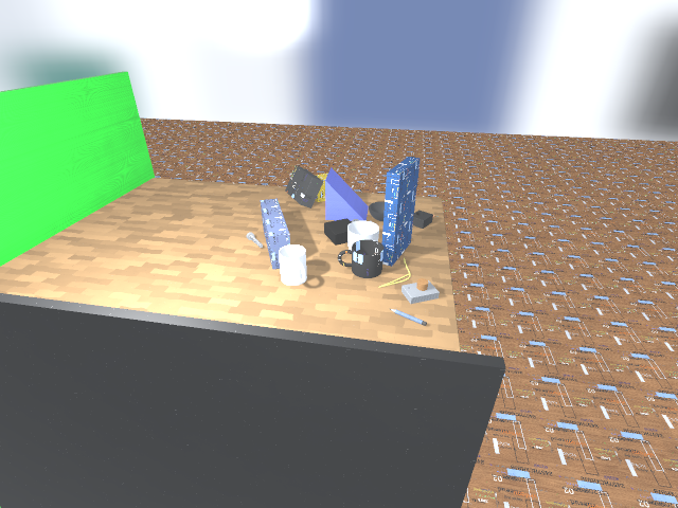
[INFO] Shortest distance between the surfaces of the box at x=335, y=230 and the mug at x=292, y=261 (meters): 0.166
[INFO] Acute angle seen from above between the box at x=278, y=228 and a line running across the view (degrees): 75
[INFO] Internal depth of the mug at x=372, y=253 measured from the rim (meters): 0.066
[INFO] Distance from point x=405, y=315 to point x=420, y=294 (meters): 0.077
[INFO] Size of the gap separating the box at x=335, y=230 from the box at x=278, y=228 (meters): 0.129
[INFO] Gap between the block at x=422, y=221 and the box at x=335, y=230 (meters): 0.198
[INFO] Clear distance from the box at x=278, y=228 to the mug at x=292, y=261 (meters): 0.021
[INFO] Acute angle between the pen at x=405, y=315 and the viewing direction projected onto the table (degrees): 55
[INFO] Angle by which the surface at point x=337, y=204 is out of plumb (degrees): 0
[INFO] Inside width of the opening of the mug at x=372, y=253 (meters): 0.079
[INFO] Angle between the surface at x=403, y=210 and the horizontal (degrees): 90
